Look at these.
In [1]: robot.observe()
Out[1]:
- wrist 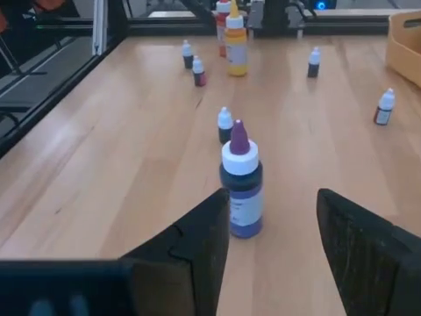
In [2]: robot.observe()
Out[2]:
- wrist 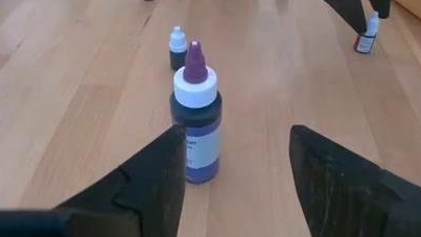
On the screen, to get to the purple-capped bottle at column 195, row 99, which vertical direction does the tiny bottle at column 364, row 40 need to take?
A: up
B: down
B
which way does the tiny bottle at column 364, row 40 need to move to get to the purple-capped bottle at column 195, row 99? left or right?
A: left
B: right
A
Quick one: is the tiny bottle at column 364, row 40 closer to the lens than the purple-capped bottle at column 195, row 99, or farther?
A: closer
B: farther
B
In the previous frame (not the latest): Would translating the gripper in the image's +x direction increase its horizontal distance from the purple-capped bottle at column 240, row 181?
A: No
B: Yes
B
